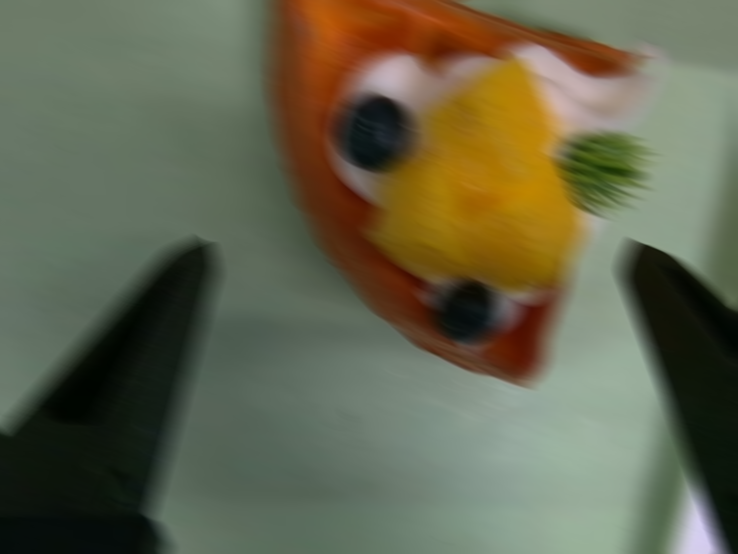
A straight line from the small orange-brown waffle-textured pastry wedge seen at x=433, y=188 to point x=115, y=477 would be 2.6 inches long.
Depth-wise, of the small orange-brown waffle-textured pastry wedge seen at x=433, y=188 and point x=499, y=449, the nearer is the small orange-brown waffle-textured pastry wedge seen at x=433, y=188.
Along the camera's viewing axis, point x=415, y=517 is 6.7 inches out.
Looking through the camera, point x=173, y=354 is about 3.8 inches away.
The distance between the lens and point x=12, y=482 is 2.5 inches.
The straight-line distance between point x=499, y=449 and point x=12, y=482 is 5.4 inches.
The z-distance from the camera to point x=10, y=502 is 2.4 inches.
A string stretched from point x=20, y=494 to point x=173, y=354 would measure 1.4 inches.
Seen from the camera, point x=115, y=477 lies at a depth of 2.8 inches.
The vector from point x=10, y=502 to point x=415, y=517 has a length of 5.2 inches.
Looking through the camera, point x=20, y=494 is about 2.4 inches away.
